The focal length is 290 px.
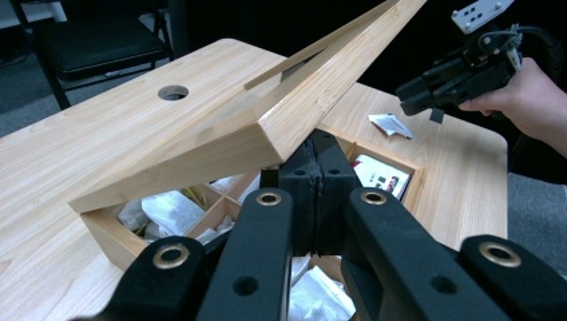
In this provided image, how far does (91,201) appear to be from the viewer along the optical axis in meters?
0.200

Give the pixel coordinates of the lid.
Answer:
(221, 143)

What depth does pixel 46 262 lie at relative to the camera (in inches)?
10.34

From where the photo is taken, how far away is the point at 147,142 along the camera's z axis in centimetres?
39.4

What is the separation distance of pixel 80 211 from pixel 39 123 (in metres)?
0.265

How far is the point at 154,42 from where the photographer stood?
3.689 ft

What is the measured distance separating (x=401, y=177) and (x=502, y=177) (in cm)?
23.0

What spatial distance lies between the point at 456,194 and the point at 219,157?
0.388 meters

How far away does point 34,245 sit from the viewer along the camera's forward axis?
0.896 ft

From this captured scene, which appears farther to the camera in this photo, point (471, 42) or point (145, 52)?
point (145, 52)

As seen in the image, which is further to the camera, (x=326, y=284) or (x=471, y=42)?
(x=471, y=42)

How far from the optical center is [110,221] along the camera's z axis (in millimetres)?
222

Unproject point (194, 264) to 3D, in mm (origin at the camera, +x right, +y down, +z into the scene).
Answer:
(-17, 21, 57)

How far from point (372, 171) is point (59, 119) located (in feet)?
1.409

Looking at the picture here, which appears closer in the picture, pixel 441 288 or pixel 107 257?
pixel 441 288

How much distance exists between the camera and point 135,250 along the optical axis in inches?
8.04

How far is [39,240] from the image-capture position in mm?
277

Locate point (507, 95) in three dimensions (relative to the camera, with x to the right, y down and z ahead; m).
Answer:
(0.267, -0.076, 0.339)
